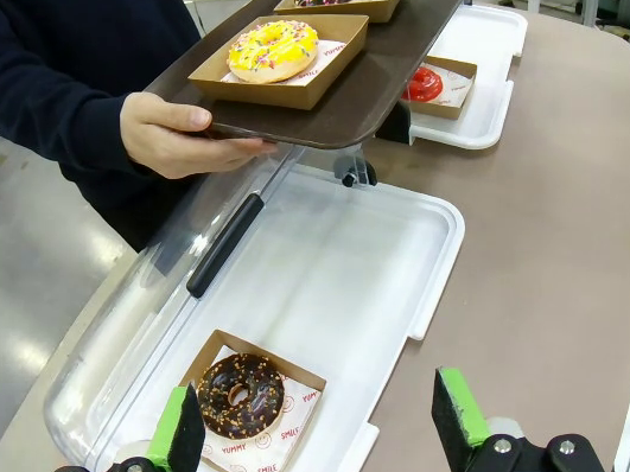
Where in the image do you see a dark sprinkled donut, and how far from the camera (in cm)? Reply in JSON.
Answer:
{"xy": [241, 395], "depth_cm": 41.0}

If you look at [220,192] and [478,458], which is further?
[220,192]

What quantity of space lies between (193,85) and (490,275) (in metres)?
0.387

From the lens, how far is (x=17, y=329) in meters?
1.704

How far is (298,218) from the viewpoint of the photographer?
0.563 metres

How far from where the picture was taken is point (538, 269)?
0.462m

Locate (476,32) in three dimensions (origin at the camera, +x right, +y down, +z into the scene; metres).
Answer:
(0.322, -0.408, 0.751)

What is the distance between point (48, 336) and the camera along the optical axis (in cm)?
164.7

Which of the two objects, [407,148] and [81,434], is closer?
[81,434]

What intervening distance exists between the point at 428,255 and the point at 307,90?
0.255 metres

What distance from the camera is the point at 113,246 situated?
1.890 m

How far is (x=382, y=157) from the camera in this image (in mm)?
608

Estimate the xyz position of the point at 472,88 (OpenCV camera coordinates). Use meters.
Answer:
(0.261, -0.246, 0.652)

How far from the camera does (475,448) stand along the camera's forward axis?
3.66 inches

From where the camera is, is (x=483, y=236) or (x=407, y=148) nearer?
(x=483, y=236)

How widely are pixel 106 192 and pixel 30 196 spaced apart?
222.5cm

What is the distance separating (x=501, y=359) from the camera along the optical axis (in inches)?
16.24

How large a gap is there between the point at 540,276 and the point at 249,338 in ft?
1.142
